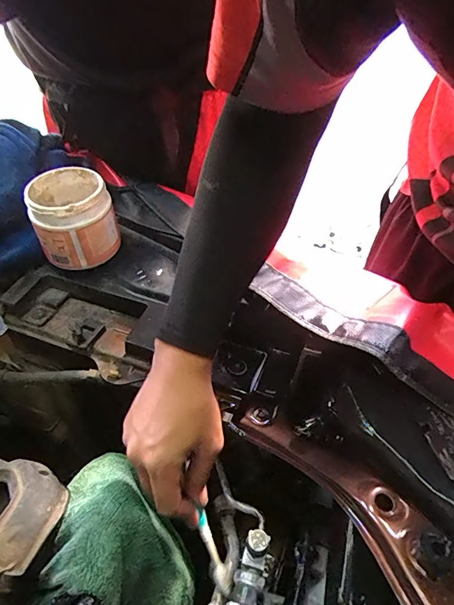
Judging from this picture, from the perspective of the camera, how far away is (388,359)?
0.331m

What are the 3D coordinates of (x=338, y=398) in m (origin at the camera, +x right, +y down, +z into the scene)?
(0.105, 0.091, 0.380)

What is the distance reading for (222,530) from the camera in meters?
0.436

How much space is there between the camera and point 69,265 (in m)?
0.510

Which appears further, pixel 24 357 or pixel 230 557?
pixel 24 357

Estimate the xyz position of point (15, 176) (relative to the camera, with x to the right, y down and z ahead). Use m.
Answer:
(-0.280, -0.165, 0.544)

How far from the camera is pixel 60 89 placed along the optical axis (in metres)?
0.550

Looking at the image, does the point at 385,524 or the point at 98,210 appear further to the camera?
the point at 98,210

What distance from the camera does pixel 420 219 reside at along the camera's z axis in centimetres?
43.0

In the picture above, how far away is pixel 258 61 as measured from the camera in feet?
0.956

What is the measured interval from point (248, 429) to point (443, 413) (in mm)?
177

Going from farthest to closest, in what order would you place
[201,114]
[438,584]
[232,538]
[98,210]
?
[201,114]
[98,210]
[232,538]
[438,584]

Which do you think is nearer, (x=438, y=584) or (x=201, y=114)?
(x=438, y=584)

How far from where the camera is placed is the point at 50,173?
20.13 inches

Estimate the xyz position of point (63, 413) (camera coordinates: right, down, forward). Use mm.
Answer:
(-247, 168, 598)

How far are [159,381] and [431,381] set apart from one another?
230mm

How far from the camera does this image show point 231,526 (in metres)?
0.438

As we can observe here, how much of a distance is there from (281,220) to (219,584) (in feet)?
1.158

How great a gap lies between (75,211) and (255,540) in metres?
0.388

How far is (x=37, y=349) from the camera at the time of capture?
1.772ft

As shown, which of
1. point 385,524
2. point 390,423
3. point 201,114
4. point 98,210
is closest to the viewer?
point 385,524

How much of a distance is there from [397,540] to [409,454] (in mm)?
71

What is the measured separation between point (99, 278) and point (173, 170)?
0.201 meters
